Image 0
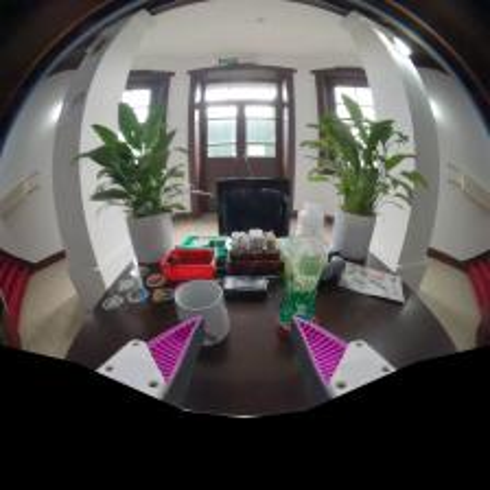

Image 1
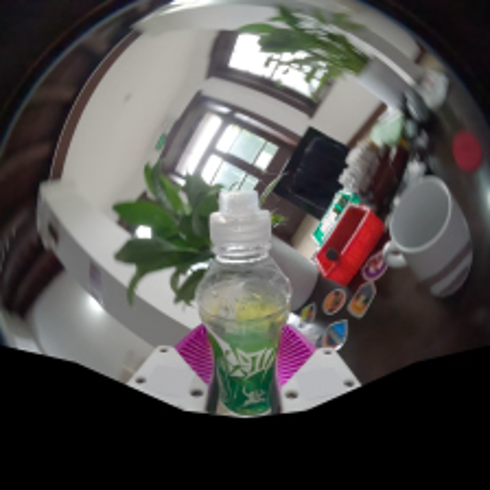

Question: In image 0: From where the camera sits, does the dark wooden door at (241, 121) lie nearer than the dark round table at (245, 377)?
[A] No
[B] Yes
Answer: A

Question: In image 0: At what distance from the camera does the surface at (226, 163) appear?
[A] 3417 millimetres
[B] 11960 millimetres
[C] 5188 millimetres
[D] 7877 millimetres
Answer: A

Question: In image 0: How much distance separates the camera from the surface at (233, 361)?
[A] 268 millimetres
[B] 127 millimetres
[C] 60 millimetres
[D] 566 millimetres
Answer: A

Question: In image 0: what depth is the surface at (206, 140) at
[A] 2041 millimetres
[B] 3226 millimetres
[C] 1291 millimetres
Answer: B

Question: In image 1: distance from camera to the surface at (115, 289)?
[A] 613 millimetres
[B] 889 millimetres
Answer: B

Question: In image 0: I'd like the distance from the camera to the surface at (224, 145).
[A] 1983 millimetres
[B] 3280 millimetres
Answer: B

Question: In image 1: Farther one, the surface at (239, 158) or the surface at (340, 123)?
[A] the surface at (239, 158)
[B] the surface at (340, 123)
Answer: A

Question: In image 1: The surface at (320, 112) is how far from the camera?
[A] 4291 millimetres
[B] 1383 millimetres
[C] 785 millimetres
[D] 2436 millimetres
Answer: D

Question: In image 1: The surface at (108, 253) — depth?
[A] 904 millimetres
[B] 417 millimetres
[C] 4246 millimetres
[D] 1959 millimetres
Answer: A

